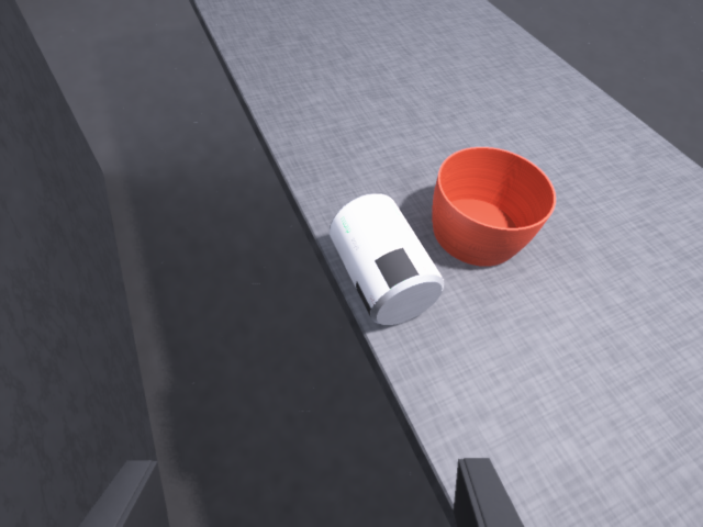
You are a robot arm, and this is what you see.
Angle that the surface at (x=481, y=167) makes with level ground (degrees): 85
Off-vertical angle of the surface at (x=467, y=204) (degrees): 89
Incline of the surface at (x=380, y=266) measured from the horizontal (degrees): 33
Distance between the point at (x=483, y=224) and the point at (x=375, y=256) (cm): 11.1
